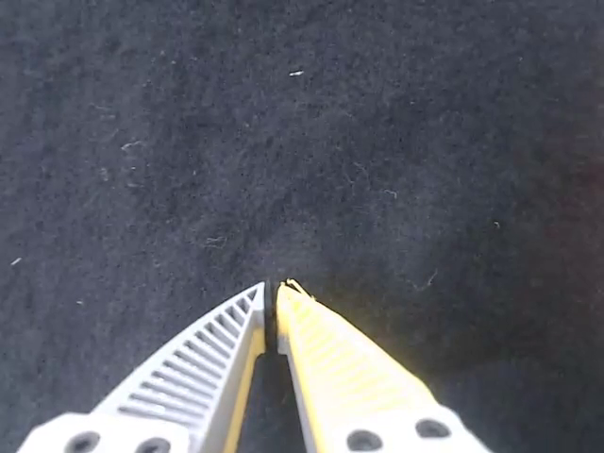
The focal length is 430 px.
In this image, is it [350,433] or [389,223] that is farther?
[389,223]

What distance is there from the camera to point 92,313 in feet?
0.466

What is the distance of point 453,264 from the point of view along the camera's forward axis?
0.453 ft

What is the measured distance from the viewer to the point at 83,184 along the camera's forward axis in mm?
147

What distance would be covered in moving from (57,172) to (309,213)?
88mm

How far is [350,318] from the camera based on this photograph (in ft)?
0.450

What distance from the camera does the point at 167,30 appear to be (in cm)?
15.3

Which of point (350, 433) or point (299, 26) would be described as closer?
point (350, 433)

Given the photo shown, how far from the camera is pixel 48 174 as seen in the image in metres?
0.148

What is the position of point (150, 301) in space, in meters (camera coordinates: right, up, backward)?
(-0.047, -0.026, -0.142)

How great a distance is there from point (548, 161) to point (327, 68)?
79 mm

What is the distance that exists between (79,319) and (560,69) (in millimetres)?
180

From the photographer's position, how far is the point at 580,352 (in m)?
0.132

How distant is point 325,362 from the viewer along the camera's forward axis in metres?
0.093

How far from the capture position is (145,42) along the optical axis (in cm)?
15.3

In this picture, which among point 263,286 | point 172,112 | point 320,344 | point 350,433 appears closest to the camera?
point 350,433

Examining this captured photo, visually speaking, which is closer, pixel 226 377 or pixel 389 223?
pixel 226 377

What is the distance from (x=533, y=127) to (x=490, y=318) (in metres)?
0.064

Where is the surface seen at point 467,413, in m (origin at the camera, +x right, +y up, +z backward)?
(0.053, -0.058, -0.131)

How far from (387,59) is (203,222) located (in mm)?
84

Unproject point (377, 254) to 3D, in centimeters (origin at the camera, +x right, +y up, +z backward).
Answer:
(2.8, -1.1, -14.0)

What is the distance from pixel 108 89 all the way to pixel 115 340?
0.086m

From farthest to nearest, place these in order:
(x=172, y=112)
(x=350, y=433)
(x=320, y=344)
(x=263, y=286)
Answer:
(x=172, y=112) > (x=263, y=286) > (x=320, y=344) > (x=350, y=433)
